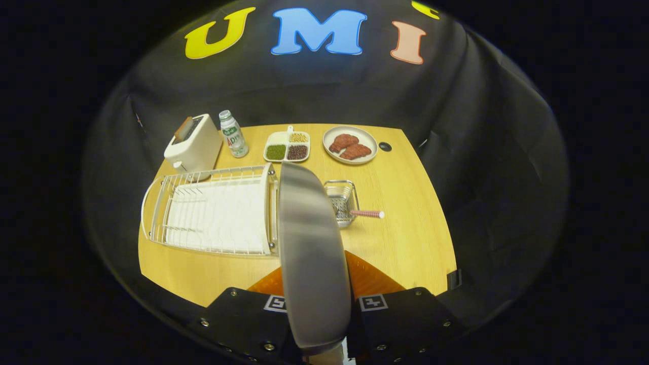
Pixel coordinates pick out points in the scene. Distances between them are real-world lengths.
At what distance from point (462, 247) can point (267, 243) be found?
0.949 metres

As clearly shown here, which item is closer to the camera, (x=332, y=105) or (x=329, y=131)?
(x=329, y=131)

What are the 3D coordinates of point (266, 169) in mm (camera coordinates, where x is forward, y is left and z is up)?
(355, 142, 51)

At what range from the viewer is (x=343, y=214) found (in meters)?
0.425

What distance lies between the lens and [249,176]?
46.4 cm

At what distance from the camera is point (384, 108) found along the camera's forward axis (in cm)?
68.1

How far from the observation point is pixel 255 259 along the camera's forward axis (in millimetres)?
349

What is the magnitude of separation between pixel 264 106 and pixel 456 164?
3.277 ft

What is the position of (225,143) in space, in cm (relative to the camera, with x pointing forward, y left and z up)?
(55.1, 41.8, 21.2)

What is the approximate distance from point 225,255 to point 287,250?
40.3 centimetres

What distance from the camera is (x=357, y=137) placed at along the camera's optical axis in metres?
0.604

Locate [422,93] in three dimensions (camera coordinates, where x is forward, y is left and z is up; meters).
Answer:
(0.581, -0.456, 0.538)

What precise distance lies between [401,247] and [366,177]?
26.7 centimetres

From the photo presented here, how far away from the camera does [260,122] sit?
2.180 ft

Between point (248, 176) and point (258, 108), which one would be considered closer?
point (248, 176)

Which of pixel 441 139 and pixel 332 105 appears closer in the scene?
pixel 332 105

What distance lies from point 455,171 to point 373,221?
0.668 m

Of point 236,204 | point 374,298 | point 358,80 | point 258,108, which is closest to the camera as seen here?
point 374,298

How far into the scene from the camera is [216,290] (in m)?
0.276

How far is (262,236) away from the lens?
0.286 metres

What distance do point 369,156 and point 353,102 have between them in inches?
12.96

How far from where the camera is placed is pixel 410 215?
1.493 ft

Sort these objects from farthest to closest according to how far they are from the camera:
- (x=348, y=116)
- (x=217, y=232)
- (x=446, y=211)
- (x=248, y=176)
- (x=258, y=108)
(x=446, y=211) → (x=348, y=116) → (x=258, y=108) → (x=248, y=176) → (x=217, y=232)
